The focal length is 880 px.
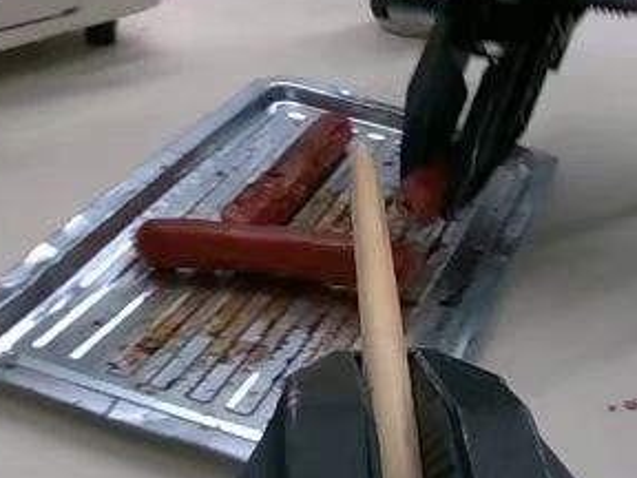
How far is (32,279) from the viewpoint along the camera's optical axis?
26.9 centimetres

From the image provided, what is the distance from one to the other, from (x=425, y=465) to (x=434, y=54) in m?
0.239

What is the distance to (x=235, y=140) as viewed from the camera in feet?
1.230

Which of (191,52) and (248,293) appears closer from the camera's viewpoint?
(248,293)

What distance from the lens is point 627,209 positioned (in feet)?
1.117

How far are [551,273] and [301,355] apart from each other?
0.100m

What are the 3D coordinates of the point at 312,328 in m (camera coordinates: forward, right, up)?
(0.260, -0.002, -0.027)

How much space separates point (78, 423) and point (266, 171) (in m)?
0.137

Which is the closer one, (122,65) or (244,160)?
(244,160)

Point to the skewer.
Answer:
(388, 459)

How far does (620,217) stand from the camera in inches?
13.11

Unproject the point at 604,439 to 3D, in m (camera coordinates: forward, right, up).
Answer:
(0.231, 0.077, -0.054)

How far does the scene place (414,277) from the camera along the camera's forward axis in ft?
0.915

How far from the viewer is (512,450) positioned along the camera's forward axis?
73 millimetres

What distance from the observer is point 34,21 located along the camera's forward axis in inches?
15.75

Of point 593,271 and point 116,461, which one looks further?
point 593,271

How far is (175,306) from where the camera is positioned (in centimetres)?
26.5

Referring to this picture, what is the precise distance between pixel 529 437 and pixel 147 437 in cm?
15.7
